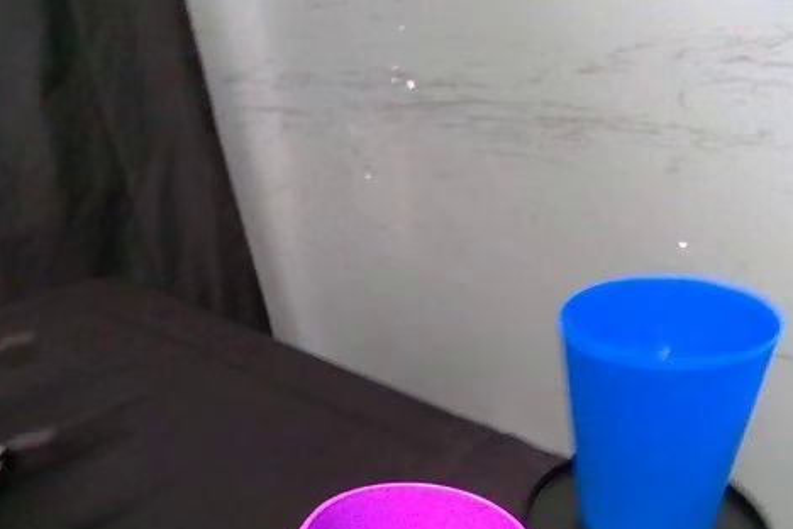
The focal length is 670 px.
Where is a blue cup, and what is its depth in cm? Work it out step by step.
Position in the image: (671, 409)
Edge pixels: (567, 384), (739, 443)
Size in the image = sqrt((739 - 567)^2 + (443 - 384)^2) = 182 px
Actual size: about 5.3 cm
Depth = focal length * actual size / size in the image = 670 * 5.3 / 182 = 19.5 cm
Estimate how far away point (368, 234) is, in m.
0.893
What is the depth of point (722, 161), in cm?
55.0
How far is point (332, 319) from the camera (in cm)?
102.8
